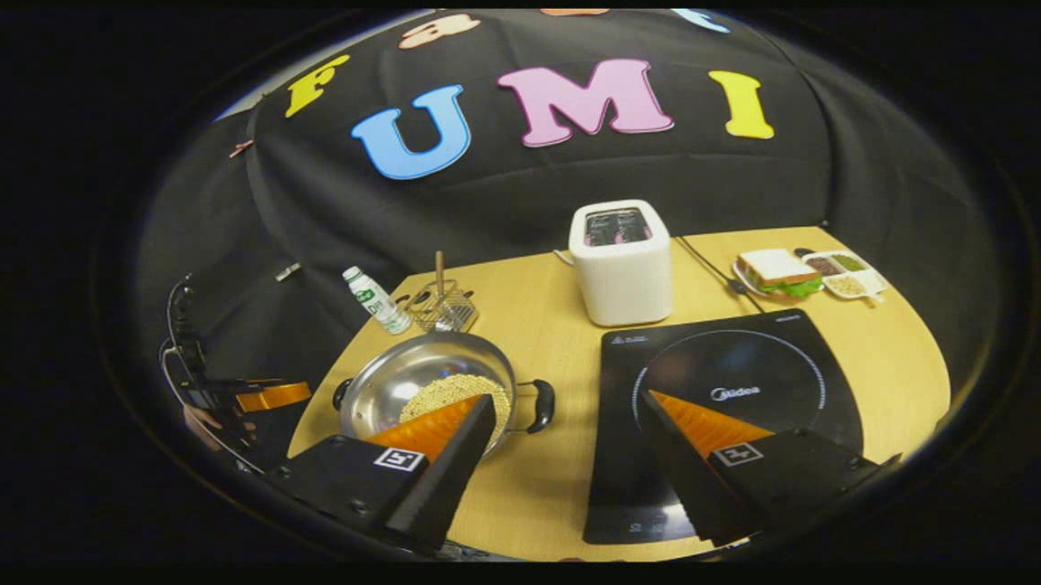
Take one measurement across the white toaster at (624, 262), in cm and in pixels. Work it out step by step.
Physical size ~ 11.7 cm
Edges: (574, 267), (671, 259)
Size in the image = sqrt((671 - 574)**2 + (267 - 259)**2) = 97 px
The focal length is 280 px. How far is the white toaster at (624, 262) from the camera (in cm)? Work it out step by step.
Depth = focal length * physical size / size in the image = 280 * 11.7 / 97 = 33.8 cm
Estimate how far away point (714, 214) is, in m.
0.568
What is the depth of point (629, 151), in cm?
48.2
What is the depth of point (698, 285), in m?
0.412
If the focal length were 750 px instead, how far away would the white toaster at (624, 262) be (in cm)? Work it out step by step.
Depth = focal length * physical size / size in the image = 750 * 11.7 / 97 = 90.5 cm
